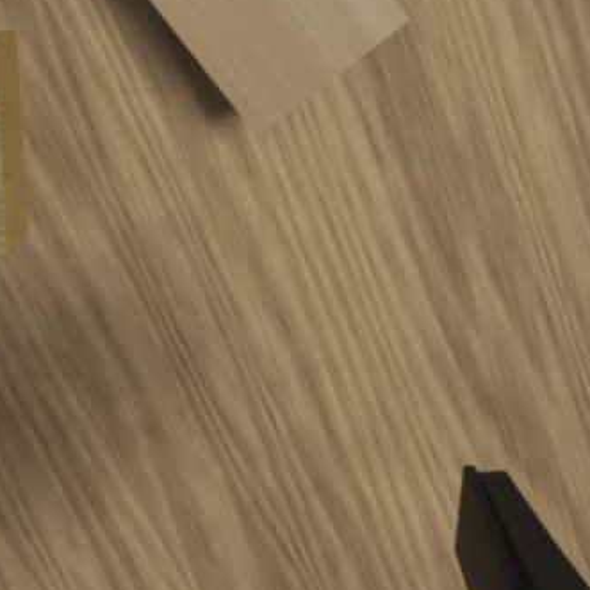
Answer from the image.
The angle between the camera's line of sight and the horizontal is 67 degrees.
